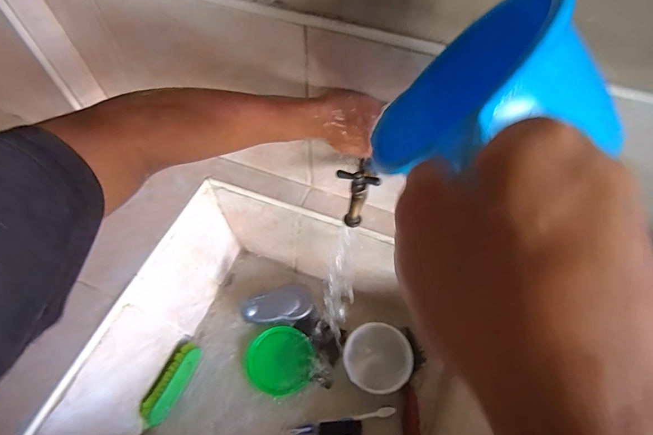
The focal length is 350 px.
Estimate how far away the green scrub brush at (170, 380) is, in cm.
59.2
